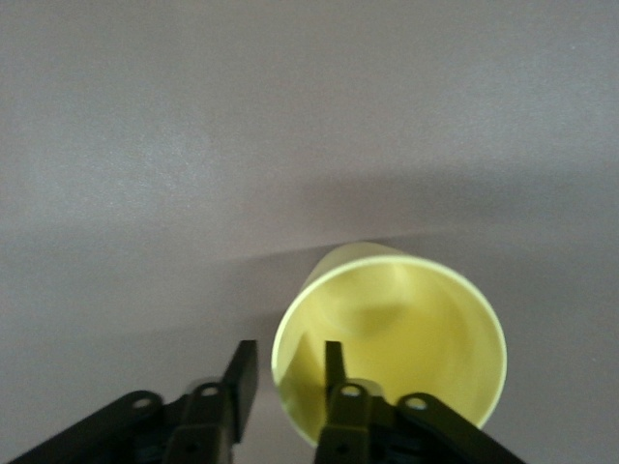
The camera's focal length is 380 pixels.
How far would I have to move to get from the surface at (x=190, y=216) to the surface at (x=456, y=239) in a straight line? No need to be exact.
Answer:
14 cm
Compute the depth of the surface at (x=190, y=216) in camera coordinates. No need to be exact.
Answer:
20 cm
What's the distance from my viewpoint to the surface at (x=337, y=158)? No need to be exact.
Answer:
19 cm
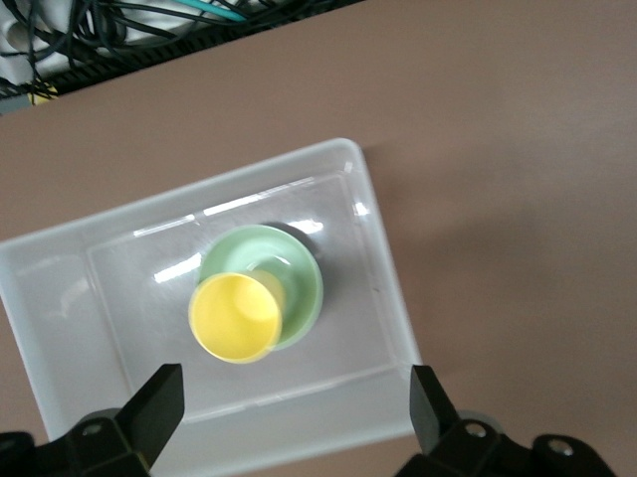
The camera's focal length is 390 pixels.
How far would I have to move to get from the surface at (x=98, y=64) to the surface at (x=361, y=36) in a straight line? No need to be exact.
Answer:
29 cm
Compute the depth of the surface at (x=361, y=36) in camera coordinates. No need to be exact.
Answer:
38 cm
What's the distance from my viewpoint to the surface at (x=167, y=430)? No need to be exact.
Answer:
14 cm
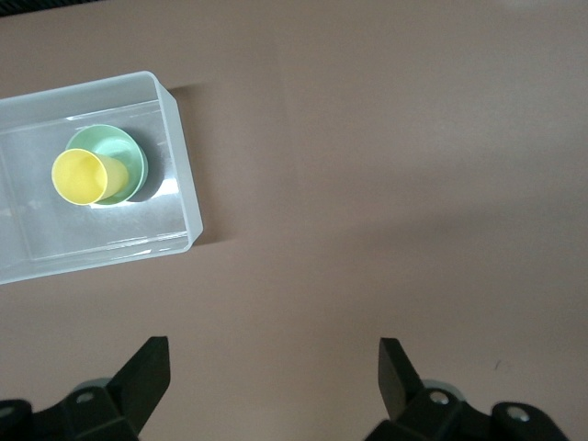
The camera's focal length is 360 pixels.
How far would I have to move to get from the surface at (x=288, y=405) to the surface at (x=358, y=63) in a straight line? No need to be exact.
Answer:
58 cm
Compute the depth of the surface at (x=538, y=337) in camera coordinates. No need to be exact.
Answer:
60 cm
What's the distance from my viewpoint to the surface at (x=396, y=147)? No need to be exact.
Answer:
56 cm
